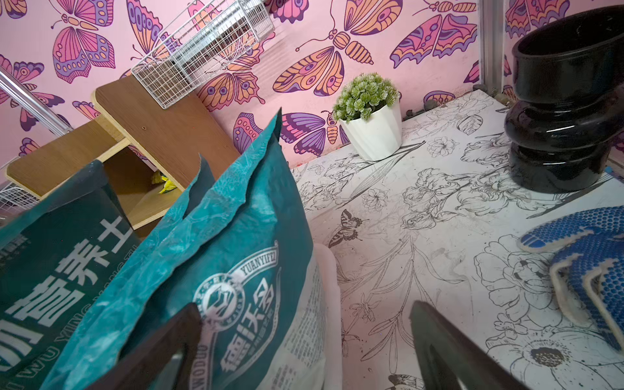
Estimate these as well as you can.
The axial distance from the jaws to the teal bag at (224,256) is 0.029 m.
Looking through the camera, the black pot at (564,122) is about 0.251 m away.
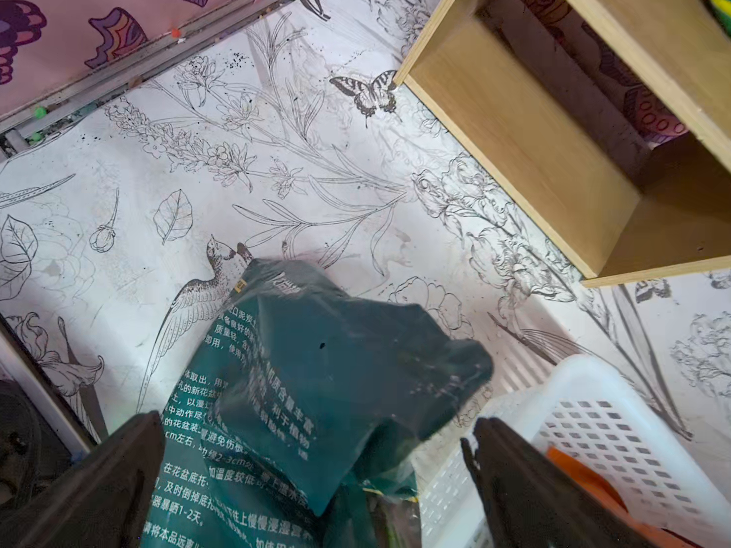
The axial distance from the jaws to the teal bag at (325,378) is 0.022 m.
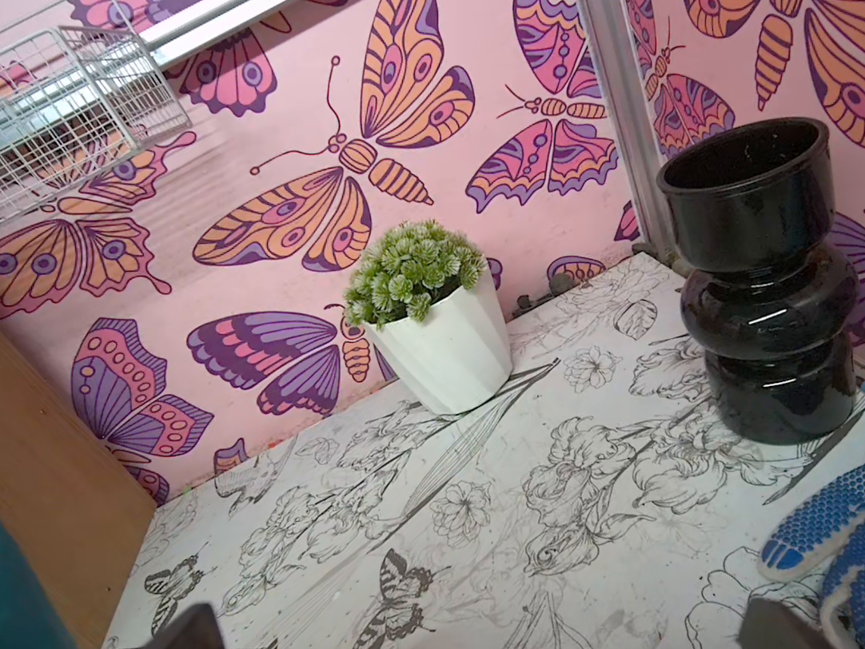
The axial distance from the jaws to the black pot at (771,289) is 0.239 m.
